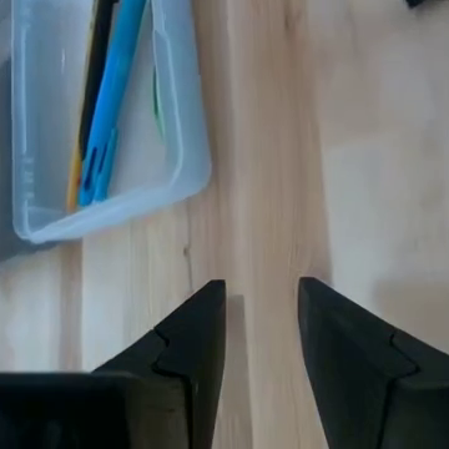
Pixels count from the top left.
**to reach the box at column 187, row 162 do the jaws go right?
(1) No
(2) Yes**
(1) No

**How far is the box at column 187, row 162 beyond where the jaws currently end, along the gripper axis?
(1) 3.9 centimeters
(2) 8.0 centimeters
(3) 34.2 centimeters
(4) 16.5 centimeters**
(2) 8.0 centimeters

